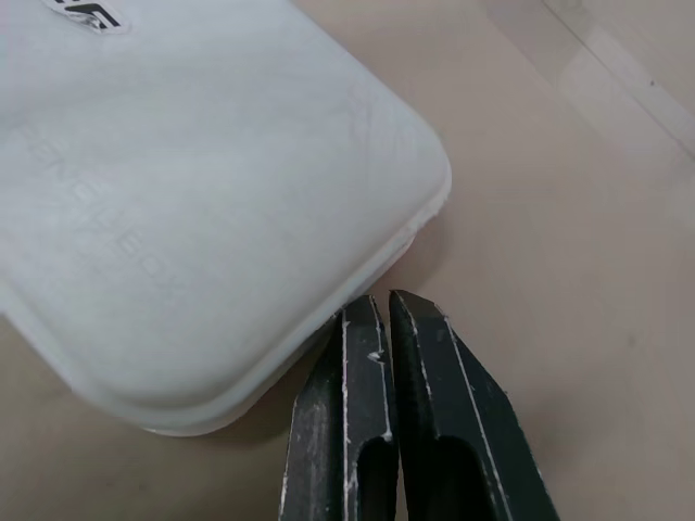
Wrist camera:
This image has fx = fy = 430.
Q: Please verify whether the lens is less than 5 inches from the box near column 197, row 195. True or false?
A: true
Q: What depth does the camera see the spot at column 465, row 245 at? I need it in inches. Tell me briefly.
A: It's roughly 4.4 inches from the lens.
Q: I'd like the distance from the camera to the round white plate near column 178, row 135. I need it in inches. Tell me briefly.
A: I can't find the round white plate in this picture.
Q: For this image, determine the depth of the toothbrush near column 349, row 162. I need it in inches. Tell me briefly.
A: I don't see the toothbrush anywhere in the frame.
